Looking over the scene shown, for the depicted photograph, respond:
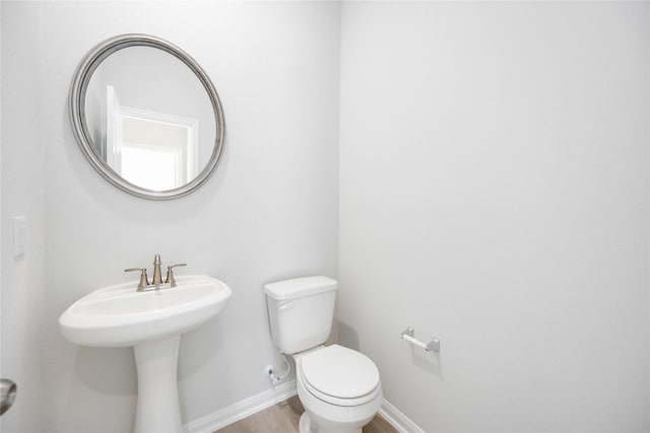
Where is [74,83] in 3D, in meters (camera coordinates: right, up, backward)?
(-1.00, 0.53, -1.05)

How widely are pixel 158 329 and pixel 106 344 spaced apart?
0.15m

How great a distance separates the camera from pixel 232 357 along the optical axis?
4.73 feet

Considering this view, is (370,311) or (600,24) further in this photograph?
(370,311)

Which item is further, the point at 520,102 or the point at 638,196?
the point at 520,102

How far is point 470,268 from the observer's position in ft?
3.61

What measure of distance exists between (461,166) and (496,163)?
0.44 feet

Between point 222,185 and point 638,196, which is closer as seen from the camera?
point 638,196

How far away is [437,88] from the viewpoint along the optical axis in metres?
1.20

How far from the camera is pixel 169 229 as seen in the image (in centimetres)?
125

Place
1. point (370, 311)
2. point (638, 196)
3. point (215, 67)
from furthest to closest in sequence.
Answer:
point (370, 311) > point (215, 67) > point (638, 196)

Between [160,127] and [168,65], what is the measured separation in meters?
0.29

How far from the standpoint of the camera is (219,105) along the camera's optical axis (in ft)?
4.40

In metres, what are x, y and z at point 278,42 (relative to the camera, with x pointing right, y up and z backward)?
(-0.27, 1.01, -1.52)

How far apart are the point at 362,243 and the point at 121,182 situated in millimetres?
1258

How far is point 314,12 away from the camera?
165 centimetres

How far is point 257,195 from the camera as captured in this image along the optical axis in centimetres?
149

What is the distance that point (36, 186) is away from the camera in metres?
0.96

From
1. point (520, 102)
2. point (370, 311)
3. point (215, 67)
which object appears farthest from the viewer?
point (370, 311)

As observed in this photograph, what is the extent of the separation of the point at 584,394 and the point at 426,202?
83 centimetres

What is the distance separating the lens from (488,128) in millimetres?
1029

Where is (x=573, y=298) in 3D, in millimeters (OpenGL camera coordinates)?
(787, -261, -836)

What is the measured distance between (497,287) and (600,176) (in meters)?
0.48
